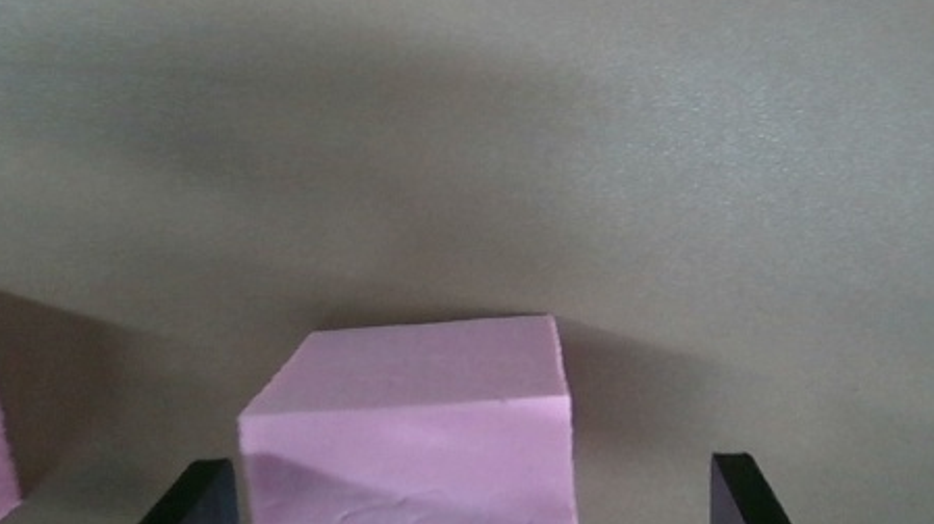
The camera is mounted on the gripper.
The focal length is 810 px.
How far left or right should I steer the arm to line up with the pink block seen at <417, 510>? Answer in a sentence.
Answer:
It comes to 1 centimetre left.
